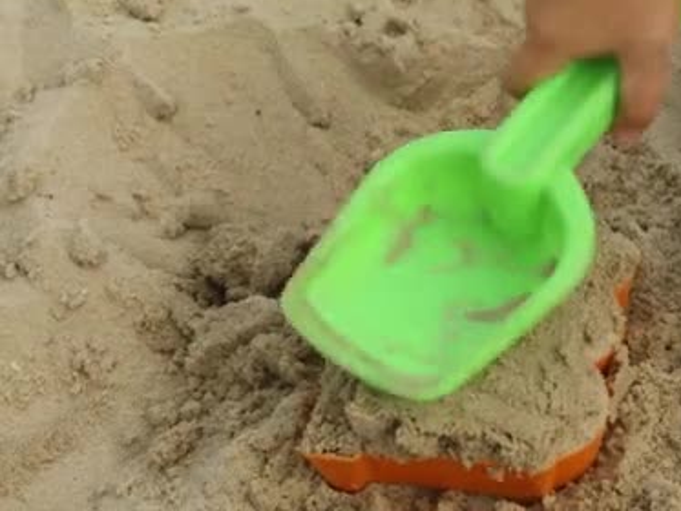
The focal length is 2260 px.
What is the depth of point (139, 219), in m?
0.949
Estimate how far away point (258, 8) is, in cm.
102.8
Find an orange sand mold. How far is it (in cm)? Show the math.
Pixel: (464, 473)
Edges: (333, 488), (603, 433)
Size in the image = sqrt((603 - 333)^2 + (488 - 433)^2) = 276 px
Physical size: about 10.4 cm
Distance from the camera = focal length * physical size / size in the image = 2260 * 10.4 / 276 = 85.2 cm
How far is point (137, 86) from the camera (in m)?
0.984
